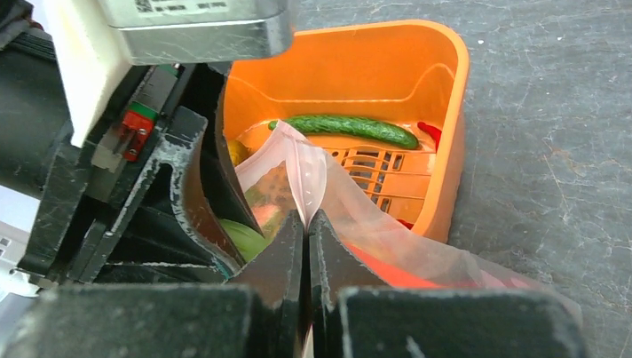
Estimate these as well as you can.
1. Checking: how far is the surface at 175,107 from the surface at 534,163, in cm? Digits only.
42.4
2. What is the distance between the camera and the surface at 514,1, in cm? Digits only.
57.3
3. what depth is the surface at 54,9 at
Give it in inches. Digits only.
3.0
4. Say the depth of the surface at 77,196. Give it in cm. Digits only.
11.5
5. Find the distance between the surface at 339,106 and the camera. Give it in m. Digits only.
0.523
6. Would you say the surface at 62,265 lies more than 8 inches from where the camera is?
No
